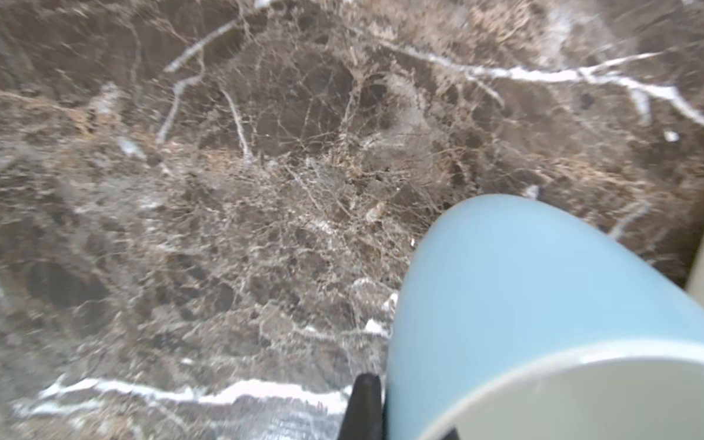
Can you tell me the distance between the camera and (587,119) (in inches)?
7.74

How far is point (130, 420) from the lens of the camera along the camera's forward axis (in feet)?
0.727

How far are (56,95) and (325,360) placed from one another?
0.185 meters

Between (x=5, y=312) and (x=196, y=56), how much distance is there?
0.150 m

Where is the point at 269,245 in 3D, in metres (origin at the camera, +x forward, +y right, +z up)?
(0.211, -0.041, -0.011)

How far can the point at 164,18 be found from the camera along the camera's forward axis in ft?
0.676

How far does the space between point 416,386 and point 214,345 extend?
0.550 feet

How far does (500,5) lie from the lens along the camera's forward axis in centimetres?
19.5

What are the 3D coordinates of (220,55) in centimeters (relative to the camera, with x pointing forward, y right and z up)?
(20.6, -6.7, 8.1)

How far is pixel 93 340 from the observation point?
220mm

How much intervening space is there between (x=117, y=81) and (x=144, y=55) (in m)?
0.018

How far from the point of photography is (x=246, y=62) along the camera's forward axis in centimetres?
20.5

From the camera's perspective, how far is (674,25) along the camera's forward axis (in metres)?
0.190

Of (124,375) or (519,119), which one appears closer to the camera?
(519,119)

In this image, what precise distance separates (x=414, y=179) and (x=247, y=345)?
11.5cm

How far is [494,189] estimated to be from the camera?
0.664 ft

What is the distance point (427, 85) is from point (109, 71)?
163mm

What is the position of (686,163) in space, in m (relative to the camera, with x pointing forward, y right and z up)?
(0.195, 0.183, 0.029)

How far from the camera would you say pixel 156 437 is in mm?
222

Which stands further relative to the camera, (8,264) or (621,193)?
(8,264)
